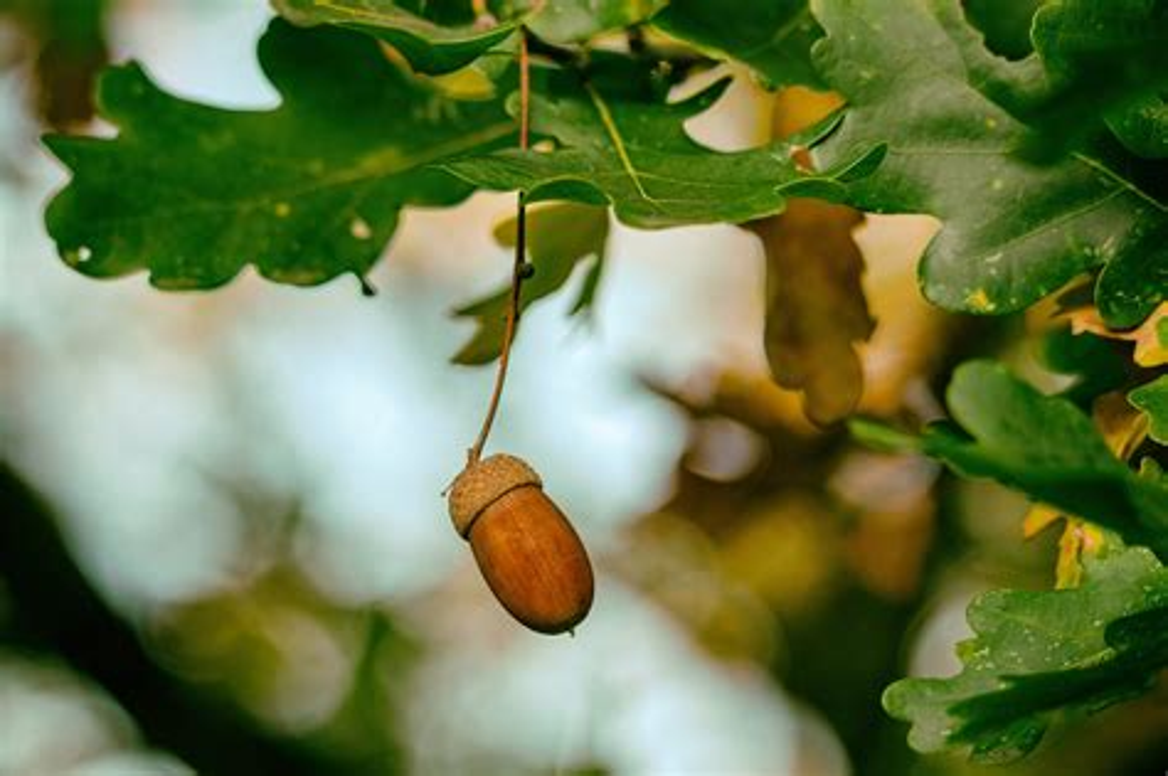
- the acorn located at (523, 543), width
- 1.6 centimeters
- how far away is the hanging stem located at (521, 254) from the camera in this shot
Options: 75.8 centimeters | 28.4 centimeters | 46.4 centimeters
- 46.4 centimeters
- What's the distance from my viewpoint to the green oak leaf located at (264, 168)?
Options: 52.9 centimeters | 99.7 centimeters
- 52.9 centimeters
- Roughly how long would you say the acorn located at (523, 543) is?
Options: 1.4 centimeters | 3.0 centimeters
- 3.0 centimeters
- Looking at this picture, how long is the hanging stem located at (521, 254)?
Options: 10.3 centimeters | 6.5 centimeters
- 6.5 centimeters
